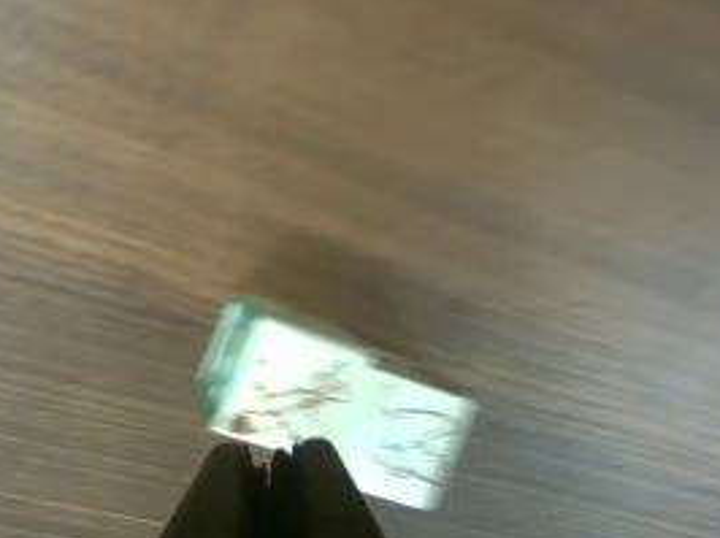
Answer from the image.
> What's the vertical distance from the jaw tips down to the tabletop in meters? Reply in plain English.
The fingertips are 0.132 m off the tabletop.
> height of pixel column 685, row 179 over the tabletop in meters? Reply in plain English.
Relative to the tabletop, the height of pixel column 685, row 179 is 0.000 m.
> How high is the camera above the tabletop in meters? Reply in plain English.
The lens's height over the tabletop is 0.221 m.
